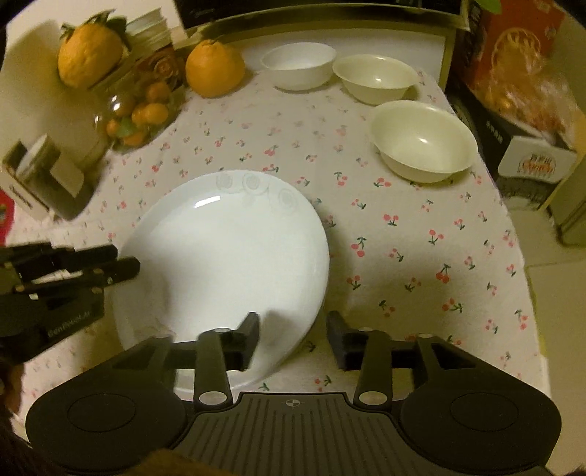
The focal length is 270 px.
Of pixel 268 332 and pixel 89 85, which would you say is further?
pixel 89 85

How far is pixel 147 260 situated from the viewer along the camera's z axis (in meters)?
0.219

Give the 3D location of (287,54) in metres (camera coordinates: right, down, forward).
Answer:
(-0.010, -0.320, 0.356)

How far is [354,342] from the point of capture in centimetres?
9.5

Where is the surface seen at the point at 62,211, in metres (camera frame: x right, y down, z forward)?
(-0.337, -0.060, 0.288)

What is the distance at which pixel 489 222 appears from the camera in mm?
218

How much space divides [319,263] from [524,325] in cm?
19.6

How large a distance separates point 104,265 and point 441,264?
267 millimetres

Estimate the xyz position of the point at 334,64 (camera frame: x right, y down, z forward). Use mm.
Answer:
(56, -260, 311)

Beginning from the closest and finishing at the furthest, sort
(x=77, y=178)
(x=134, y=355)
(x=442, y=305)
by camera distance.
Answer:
(x=134, y=355)
(x=442, y=305)
(x=77, y=178)

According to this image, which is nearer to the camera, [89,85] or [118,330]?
[118,330]

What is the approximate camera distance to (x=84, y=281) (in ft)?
0.445

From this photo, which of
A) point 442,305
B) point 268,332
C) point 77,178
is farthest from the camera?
point 77,178

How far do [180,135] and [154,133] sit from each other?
0.054 metres

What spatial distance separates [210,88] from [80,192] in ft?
0.820

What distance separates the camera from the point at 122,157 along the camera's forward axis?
34.3cm

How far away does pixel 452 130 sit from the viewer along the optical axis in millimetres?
236

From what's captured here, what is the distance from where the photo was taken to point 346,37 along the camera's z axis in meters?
0.362

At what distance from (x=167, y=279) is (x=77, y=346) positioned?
0.148 m

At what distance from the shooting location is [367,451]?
40mm

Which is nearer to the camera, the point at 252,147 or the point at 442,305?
the point at 442,305

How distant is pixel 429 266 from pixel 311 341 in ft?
0.379

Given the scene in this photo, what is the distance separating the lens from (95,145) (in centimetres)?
33.7
